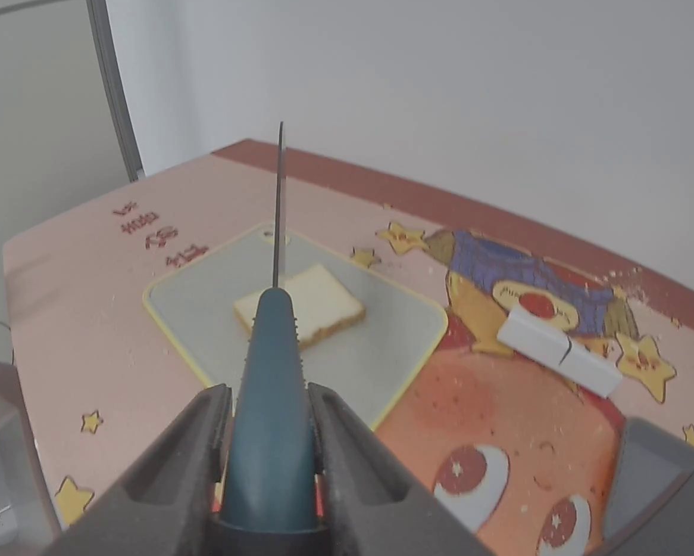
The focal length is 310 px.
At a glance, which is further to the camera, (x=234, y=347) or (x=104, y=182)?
(x=104, y=182)

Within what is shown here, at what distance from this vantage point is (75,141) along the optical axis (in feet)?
1.475

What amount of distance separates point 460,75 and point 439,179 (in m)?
0.167

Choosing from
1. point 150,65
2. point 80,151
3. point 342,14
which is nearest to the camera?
point 342,14

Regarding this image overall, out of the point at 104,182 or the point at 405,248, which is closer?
the point at 405,248

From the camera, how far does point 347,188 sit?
0.473m

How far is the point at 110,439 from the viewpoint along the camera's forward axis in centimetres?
17.2

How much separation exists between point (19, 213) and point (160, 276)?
49.7cm

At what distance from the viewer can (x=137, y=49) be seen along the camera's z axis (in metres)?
0.747

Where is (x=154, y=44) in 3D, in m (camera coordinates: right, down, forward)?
(-0.597, -0.758, 0.687)

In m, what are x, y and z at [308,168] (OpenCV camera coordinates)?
(-0.065, -0.192, 0.524)

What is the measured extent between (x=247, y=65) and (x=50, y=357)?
671 mm

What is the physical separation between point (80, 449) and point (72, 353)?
98 mm

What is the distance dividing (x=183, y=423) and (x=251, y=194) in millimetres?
427

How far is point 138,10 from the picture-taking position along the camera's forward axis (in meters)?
0.629

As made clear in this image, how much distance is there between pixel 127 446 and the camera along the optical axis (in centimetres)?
17.2

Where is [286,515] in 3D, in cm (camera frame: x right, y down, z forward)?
(-1.0, 5.1, 5.7)

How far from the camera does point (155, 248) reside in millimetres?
332

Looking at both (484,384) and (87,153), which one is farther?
(87,153)

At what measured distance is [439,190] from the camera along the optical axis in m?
0.484

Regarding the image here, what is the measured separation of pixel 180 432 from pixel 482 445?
0.215 meters

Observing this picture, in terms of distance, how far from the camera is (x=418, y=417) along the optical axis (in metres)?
0.223

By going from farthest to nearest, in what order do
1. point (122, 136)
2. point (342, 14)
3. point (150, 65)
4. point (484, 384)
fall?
1. point (150, 65)
2. point (122, 136)
3. point (342, 14)
4. point (484, 384)
